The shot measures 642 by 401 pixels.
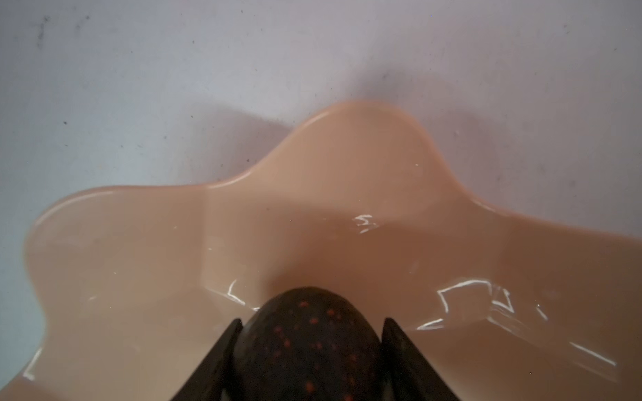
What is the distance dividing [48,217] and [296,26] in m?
0.151

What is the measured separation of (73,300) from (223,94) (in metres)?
0.119

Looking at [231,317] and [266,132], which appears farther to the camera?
[266,132]

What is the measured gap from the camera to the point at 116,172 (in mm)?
140

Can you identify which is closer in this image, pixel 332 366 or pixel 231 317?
pixel 332 366

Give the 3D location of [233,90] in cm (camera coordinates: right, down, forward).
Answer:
(-5.5, -6.5, 14.3)

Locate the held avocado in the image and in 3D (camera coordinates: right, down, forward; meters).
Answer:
(307, 352), at (-0.004, 0.043, 0.071)

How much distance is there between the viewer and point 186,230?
0.319ft

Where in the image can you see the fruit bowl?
(349,155)

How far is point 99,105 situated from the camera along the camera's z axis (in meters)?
0.145

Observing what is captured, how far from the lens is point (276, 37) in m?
0.146

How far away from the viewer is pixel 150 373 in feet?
0.353

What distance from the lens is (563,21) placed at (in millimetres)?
145

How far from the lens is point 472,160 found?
5.37 inches

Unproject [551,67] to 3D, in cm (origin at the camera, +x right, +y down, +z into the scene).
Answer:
(13.6, -7.3, 14.2)

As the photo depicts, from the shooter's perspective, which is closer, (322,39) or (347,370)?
(347,370)

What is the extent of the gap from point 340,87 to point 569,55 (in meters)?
0.136

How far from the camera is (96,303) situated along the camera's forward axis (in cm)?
9.3

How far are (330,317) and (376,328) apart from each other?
42 mm
